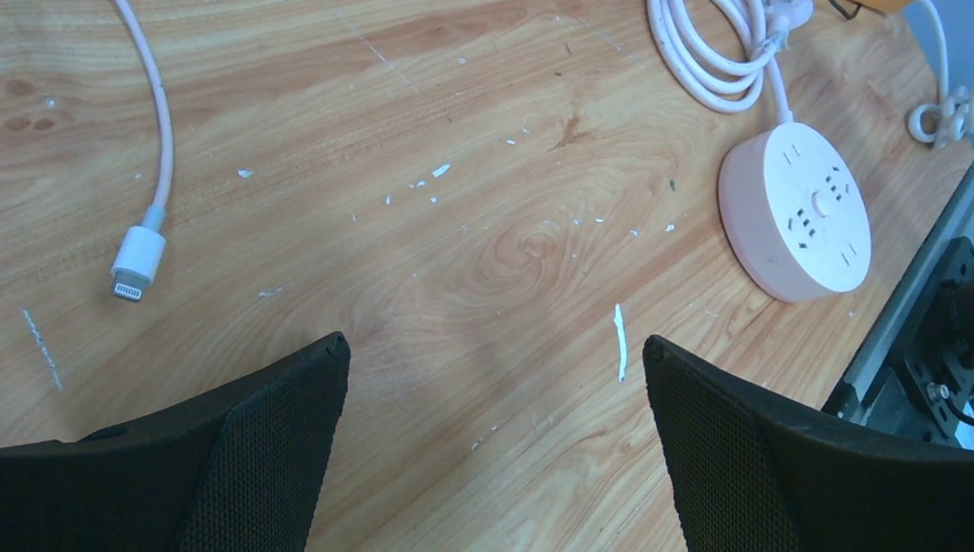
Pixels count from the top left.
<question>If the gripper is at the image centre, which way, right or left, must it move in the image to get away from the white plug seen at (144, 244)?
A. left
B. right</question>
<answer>B.</answer>
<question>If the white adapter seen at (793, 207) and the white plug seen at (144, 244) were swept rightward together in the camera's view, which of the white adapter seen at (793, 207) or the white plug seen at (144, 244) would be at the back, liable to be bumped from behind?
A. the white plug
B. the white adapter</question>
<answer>A.</answer>
